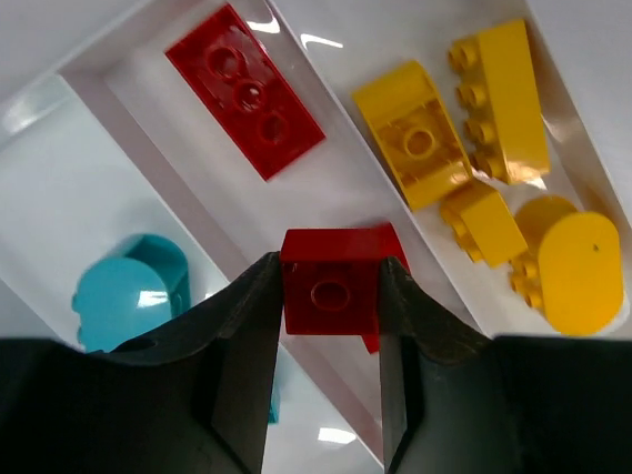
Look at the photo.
If the red lego @ 222,62 and the plastic brick @ 403,108 were packed in a box in reverse order from how the photo shows them, which side would the plastic brick @ 403,108 be on, right or left? Answer: left
Suppose wrapping paper unrolled sideways across the frame reached the red lego @ 222,62 first and the plastic brick @ 403,108 second. Which edge, left or right, did it start at? Answer: left
